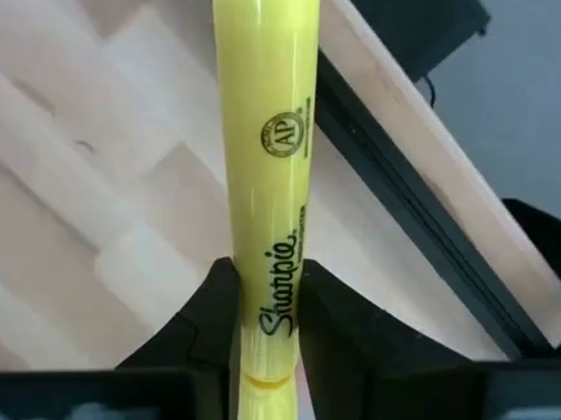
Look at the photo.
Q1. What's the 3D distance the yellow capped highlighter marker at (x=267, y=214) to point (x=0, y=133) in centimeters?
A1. 17.4 centimeters

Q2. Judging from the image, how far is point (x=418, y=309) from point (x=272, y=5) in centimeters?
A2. 19.8 centimeters

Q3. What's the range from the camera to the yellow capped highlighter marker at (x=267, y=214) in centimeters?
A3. 8.7 centimeters

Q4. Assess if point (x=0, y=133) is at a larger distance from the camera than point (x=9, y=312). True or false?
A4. False

